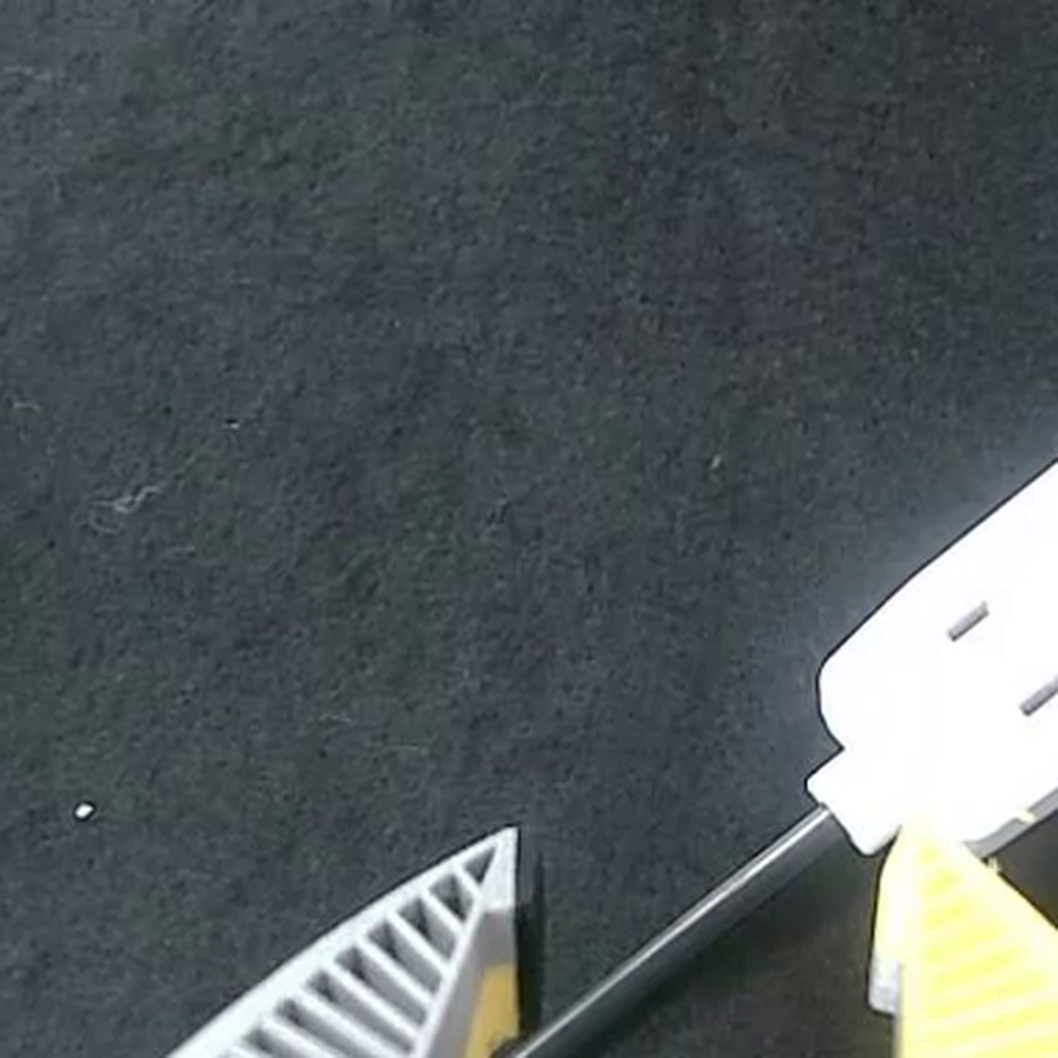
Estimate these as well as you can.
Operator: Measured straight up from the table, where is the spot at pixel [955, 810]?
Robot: Around 1.7 cm
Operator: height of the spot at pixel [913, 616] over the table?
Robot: Around 1.9 cm
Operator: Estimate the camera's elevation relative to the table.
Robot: Around 16.2 cm
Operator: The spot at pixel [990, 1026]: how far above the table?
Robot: Around 5.0 cm
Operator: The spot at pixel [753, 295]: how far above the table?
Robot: Around 0.0 cm
